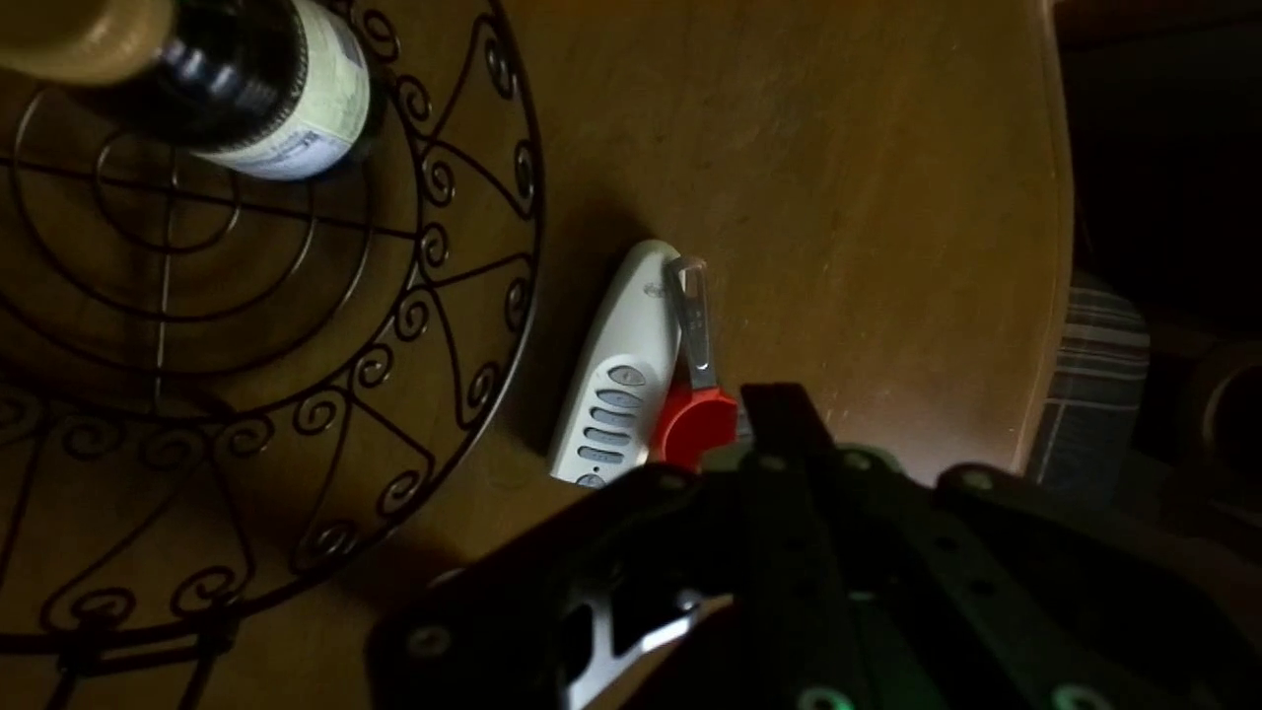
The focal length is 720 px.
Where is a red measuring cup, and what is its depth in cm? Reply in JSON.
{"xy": [698, 410], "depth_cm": 37.5}
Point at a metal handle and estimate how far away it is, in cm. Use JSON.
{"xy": [685, 269], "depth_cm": 35.3}
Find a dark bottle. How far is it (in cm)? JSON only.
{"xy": [256, 87], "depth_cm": 17.6}
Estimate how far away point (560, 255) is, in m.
0.363
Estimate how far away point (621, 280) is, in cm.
36.0
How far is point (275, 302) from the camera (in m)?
0.337
